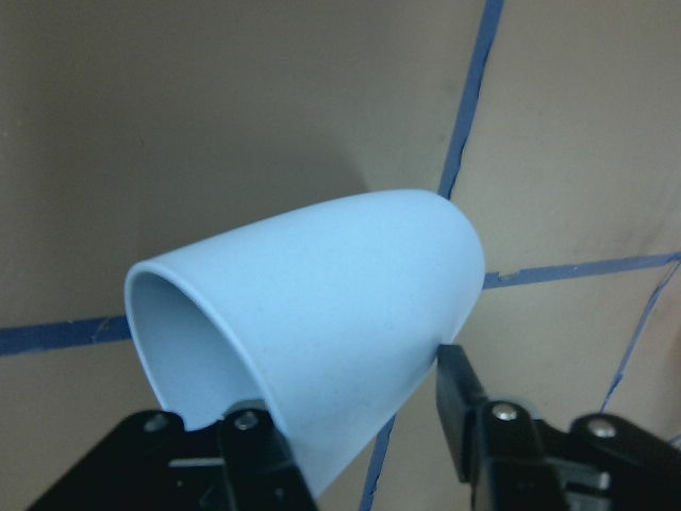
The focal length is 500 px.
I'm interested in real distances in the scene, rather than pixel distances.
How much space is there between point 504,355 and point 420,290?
0.618 ft

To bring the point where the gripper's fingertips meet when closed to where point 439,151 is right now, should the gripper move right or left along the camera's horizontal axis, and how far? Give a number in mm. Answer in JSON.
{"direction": "right", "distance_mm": 29}

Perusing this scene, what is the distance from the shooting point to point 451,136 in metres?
0.22

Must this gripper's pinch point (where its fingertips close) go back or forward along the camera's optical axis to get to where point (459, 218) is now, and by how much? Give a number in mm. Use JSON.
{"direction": "forward", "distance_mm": 31}

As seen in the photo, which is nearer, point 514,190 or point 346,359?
point 346,359

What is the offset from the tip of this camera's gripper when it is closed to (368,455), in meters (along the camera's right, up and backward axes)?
(0.000, -0.077, -0.127)

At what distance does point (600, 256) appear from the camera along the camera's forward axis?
32.8 centimetres

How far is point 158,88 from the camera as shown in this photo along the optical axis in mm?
155

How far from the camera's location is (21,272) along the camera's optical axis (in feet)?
0.51

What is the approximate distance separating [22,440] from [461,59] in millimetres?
224

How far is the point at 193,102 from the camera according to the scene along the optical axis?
0.16 m

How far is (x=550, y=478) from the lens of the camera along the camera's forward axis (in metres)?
0.09

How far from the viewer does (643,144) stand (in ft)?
0.99

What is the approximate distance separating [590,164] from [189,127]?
0.22 m

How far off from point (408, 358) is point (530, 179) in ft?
0.51

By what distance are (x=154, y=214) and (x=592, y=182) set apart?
242mm

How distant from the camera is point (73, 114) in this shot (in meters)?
0.15

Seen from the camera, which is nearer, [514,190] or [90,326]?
[90,326]

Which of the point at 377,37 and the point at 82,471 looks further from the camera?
the point at 377,37

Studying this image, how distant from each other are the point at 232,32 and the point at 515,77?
0.436 feet

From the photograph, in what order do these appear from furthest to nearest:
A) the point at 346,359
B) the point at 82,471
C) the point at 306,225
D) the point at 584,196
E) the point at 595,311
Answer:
the point at 595,311, the point at 584,196, the point at 306,225, the point at 346,359, the point at 82,471

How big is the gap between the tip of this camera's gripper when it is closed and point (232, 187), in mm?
85

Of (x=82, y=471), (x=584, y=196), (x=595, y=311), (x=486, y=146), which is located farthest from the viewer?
(x=595, y=311)

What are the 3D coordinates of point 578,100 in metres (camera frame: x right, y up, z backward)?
(0.118, 0.079, -0.256)

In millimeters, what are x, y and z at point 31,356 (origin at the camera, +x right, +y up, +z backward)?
(-108, -35, -168)

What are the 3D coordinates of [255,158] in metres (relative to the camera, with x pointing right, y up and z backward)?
(-0.034, 0.035, -0.180)

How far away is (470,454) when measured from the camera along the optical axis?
8.9cm
